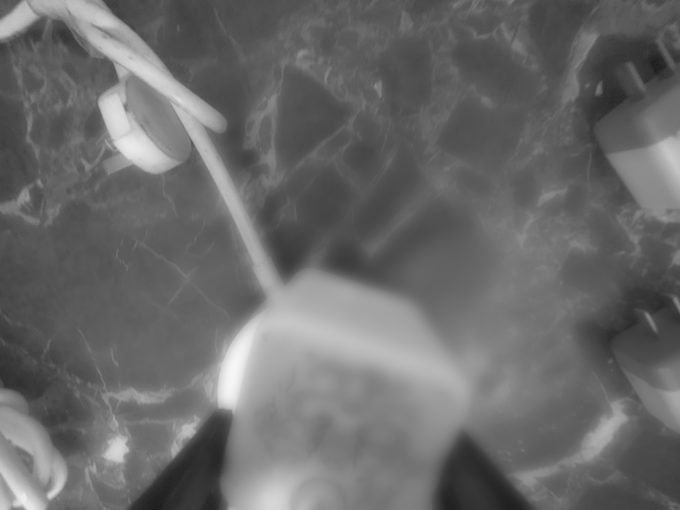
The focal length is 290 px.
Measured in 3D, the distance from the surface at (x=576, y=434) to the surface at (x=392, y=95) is 7.9 in.
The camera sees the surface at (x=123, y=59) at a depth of 4.9 in.
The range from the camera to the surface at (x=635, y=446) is 6.6 in.
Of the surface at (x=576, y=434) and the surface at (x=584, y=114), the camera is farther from the surface at (x=576, y=434).
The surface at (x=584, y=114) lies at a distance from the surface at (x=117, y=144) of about 8.5 in.
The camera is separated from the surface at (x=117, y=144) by 4.8 in.
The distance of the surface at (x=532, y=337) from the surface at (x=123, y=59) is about 9.3 in.
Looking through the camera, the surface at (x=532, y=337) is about 6.3 in away.
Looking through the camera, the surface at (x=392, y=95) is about 5.6 in away.
